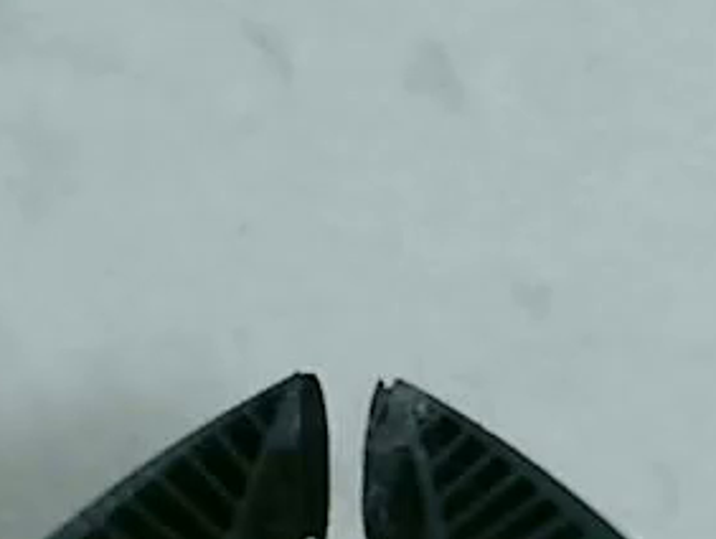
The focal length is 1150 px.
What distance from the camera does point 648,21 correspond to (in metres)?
0.164

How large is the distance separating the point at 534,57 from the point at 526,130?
0.035 feet

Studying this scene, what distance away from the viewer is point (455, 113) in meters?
0.157

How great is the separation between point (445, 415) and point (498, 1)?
67 mm

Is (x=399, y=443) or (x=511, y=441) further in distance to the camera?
(x=511, y=441)

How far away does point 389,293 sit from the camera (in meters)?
0.151

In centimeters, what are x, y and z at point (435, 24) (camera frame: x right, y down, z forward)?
(1.1, -3.4, 15.8)

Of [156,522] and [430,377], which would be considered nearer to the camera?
[156,522]

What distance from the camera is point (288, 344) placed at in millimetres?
147

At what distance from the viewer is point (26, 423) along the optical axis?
140mm

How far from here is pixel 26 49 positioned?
5.82 inches

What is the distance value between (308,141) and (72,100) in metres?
0.031

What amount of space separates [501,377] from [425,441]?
0.035m

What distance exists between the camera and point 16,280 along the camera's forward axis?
14.3cm

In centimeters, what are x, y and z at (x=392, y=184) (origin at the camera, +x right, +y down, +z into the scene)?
(0.5, -1.1, 15.3)

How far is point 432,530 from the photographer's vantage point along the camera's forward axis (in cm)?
10.4

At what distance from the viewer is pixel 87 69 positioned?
0.149 meters

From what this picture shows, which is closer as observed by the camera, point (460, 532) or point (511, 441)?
point (460, 532)

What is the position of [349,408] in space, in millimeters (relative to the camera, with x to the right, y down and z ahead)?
(-1, 18, 147)

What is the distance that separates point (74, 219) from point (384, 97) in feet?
0.144
